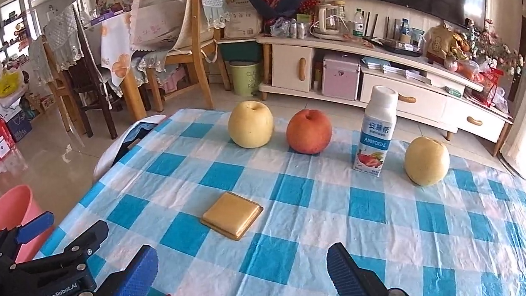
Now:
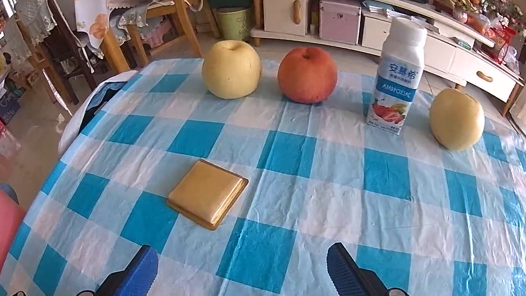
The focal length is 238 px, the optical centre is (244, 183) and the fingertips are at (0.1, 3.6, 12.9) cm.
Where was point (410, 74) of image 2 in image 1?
[385, 129]
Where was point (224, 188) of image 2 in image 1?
[246, 212]
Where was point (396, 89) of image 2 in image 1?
[374, 141]
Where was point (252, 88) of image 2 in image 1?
[266, 141]
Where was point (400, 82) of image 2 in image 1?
[377, 136]
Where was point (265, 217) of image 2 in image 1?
[276, 233]
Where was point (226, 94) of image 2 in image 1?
[246, 144]
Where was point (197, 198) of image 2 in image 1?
[225, 218]
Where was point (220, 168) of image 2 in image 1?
[243, 198]
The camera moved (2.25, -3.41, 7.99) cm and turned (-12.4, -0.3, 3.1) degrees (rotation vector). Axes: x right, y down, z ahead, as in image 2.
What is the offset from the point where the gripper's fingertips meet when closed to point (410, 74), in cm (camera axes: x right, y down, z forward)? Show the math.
Same point in image 1: (385, 129)
Lens distortion: too large to triangulate
Estimated depth ~ 17.7 cm
Right of the camera ~ 16.7 cm
Down from the camera ~ -11.0 cm
Offset = (right, down, depth) - fingertips = (16.7, -11.0, 17.7) - (0.1, 3.6, 12.9) = (16.6, -14.6, 4.8) cm
Would the fingertips close on that exact spot? no
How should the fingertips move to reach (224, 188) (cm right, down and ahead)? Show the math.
Same point in image 1: (246, 212)
Lens distortion: small
Corrected for the turn = (246, 212) rotated by (12.4, 0.3, -3.1) degrees = (247, 160)
Parallax in y = 160 - 188 = -28 px
Pixels from centre = 160 - 183 = -23 px
Depth = (focal length * move down - pixels from centre * move ahead) / parallax = (238 * (-3.41) - (-23) * 7.99) / (-28) = (-811.58 - (-183.77)) / (-28) = -627.81 / (-28) = 22.4 cm
Right of the camera = (x - centre x) * depth / focal length = (224 - 244) * 22.4 / 238 = -1.9 cm
Down from the camera = (y - centre y) * depth / focal length = (188 - 183) * 22.4 / 238 = 0.5 cm
Offset = (right, down, depth) - fingertips = (-1.9, 0.5, 22.4) - (0.1, 3.6, 12.9) = (-2.0, -3.1, 9.5) cm
Would the fingertips close on that exact spot? no
